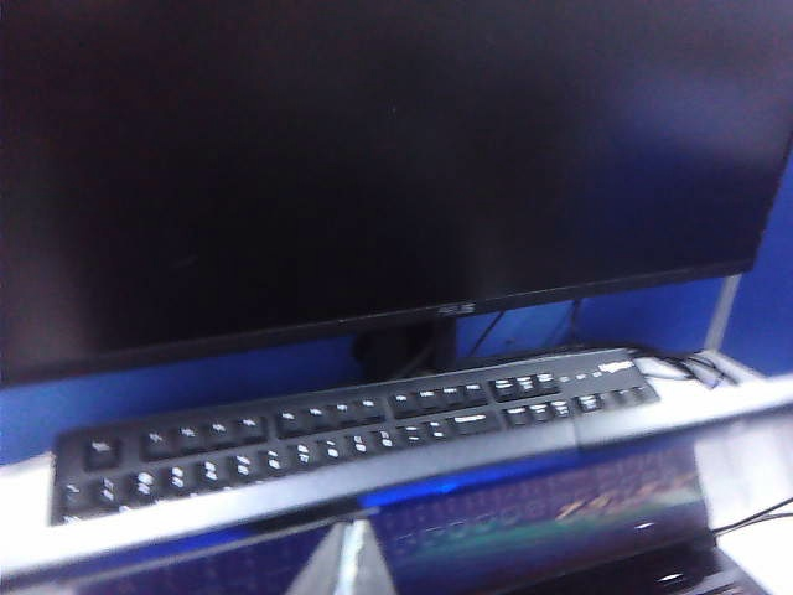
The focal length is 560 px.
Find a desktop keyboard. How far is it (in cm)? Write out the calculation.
Pixel: (516, 409)
Edge pixels: (54, 485), (656, 395)
Apparent size = √((656 - 54)² + (485 - 395)²) = 609 px
Physical size ≈ 43.5 cm
Depth = focal length · physical size / apparent size = 560 · 43.5 / 609 = 40.0 cm
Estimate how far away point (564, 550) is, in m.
0.34
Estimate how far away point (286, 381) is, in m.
0.49
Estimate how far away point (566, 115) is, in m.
0.35
